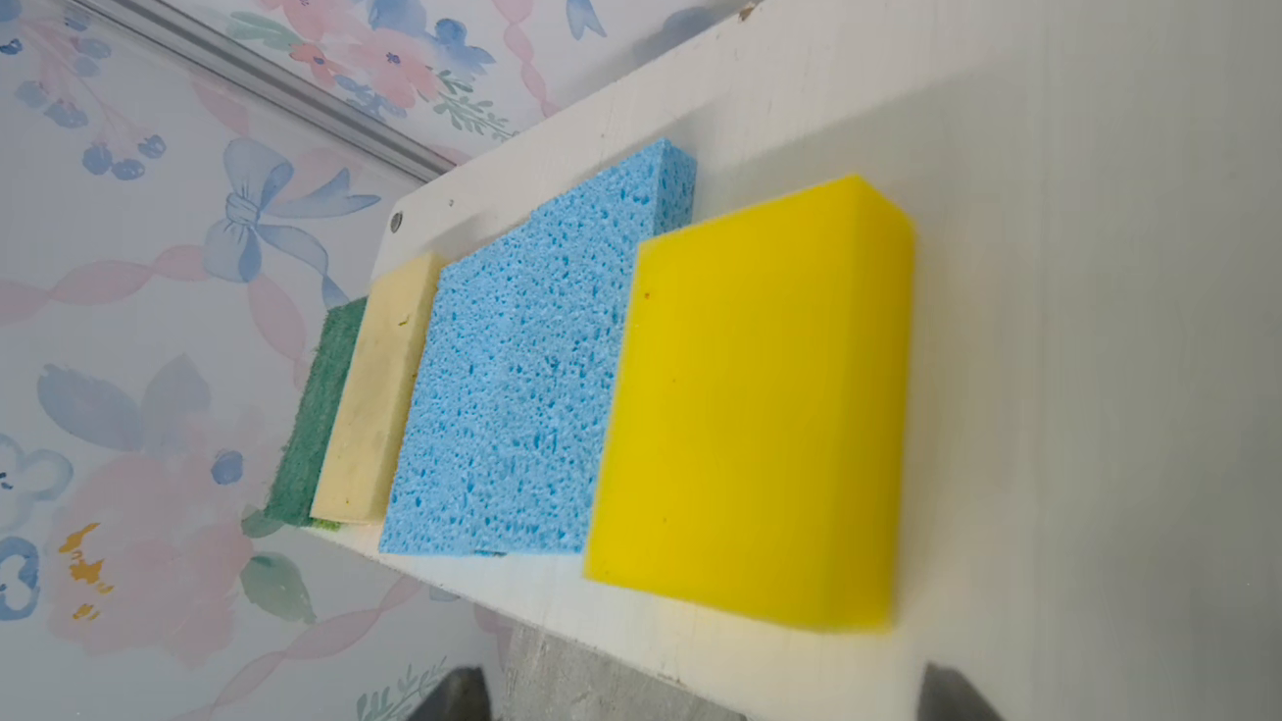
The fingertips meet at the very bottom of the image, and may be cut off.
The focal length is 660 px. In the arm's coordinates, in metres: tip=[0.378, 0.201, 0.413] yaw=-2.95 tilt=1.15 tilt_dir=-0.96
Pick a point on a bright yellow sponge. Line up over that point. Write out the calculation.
Bright yellow sponge: at (747, 502)
Spot straight below the gripper: (871, 710)
Gap right in the picture ≈ -0.007 m
Gap up in the picture ≈ 0.034 m
Picture right, in the arm's axes = (cos(yaw), sin(yaw)) = (cos(-2.95), sin(-2.95)) = (-0.982, -0.190)
Picture up, in the arm's axes = (-sin(yaw), cos(yaw)) = (0.190, -0.982)
Move = gap right × picture right + gap up × picture up = -0.007 × (-0.982, -0.190) + 0.034 × (0.190, -0.982) = (0.013, -0.032) m
Goal = tip + move = (0.378, 0.201) + (0.013, -0.032) = (0.391, 0.169) m
Length of the move = √(0.013² + (-0.032)²) = 0.035 m
Lined up before the move (within 0.02 m)? 0.035 ≥ 0.02, so no
